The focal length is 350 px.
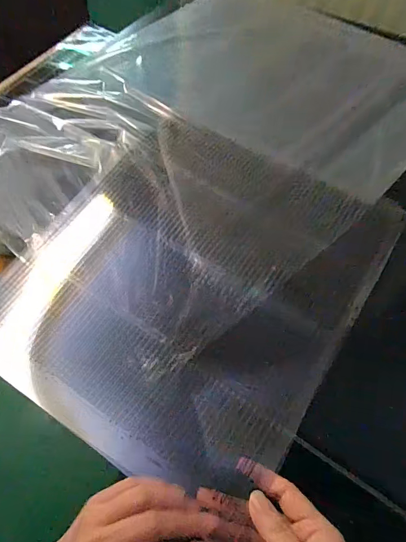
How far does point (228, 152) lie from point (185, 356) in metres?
0.30

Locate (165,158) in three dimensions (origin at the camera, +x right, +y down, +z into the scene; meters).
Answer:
(-0.054, -0.144, 0.496)

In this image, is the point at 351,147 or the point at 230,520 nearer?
the point at 230,520

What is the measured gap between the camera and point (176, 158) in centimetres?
49.8

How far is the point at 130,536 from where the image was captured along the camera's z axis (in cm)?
20.1

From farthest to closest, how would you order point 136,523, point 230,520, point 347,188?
point 347,188 > point 230,520 > point 136,523

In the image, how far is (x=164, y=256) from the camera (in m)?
0.41

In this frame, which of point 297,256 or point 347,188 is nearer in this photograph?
point 297,256

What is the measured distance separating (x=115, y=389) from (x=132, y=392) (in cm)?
1.7

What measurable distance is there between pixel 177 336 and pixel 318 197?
0.26 meters

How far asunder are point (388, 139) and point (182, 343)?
1.419 feet

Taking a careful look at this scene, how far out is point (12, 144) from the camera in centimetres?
48.2

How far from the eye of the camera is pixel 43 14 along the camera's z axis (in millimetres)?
1634

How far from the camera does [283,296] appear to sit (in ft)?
1.29

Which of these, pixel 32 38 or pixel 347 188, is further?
pixel 32 38

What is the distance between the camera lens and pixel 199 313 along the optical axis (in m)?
0.38

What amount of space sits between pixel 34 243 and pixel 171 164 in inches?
8.16

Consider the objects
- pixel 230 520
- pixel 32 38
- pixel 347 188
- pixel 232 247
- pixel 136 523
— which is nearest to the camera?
pixel 136 523

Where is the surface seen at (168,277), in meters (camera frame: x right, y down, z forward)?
(-0.041, 0.010, 0.396)

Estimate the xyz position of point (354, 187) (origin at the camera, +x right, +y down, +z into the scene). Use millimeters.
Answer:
(188, -99, 509)

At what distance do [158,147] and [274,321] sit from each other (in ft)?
0.94

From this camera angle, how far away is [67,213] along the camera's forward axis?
1.441ft

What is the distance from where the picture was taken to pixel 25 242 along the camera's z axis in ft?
1.35
